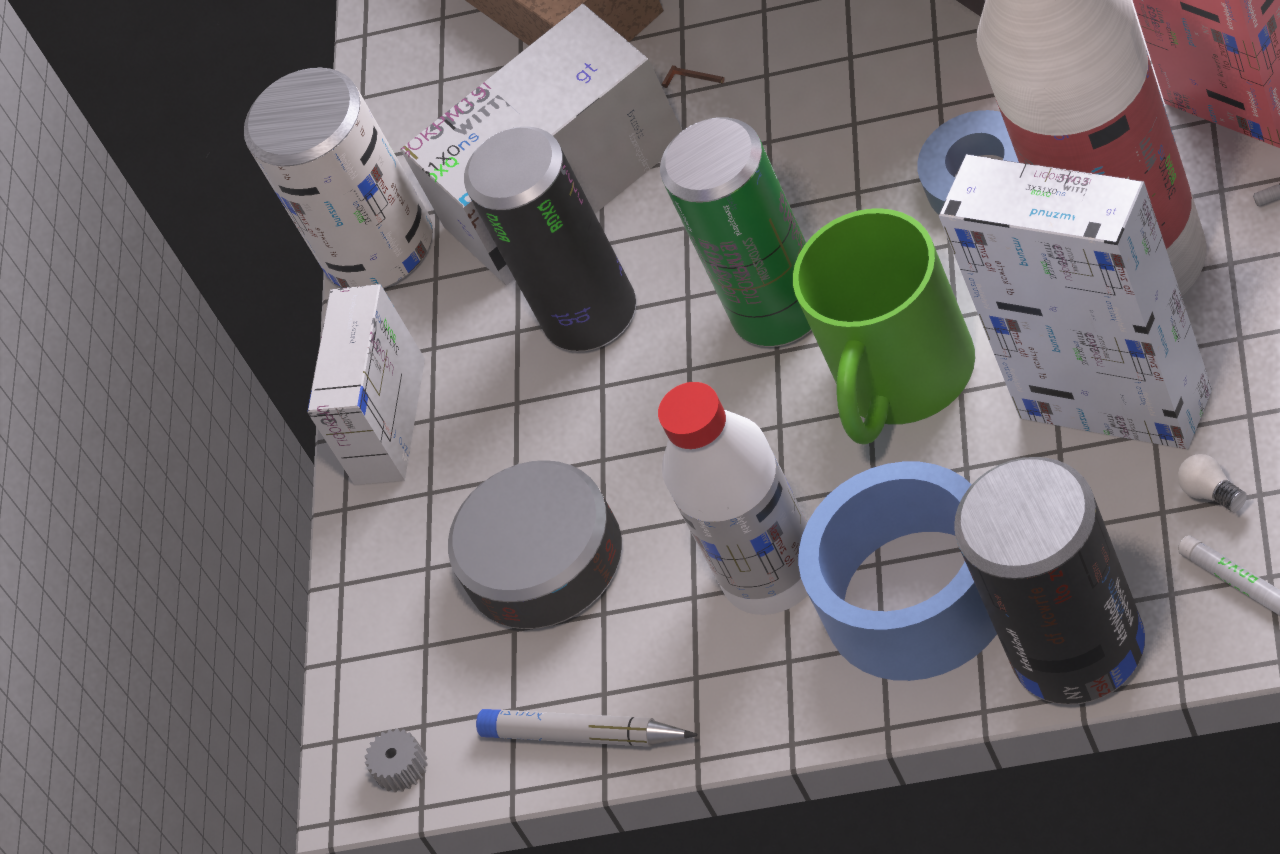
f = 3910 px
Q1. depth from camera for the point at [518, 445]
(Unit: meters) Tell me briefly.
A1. 2.06 metres from the camera.

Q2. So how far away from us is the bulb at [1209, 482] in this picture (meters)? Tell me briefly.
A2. I'd estimate 1.89 metres.

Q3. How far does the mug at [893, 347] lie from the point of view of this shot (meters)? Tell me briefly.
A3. I'd estimate 1.94 metres.

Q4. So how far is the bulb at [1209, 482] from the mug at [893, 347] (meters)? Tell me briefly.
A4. My estimate is 0.17 metres.

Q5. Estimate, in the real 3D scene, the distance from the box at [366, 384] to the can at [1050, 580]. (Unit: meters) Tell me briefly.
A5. Roughly 0.42 metres in a straight line.

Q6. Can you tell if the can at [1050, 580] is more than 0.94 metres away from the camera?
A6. yes

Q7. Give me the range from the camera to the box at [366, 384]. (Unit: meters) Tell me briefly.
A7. I'd estimate 2.03 metres.

